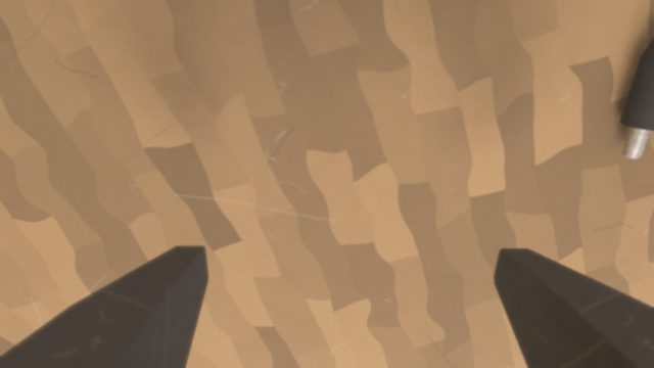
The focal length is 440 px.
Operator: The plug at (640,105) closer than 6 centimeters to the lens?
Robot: nope
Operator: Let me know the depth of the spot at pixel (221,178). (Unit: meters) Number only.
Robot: 0.154
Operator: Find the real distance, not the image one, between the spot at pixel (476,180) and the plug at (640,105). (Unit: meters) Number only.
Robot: 0.053
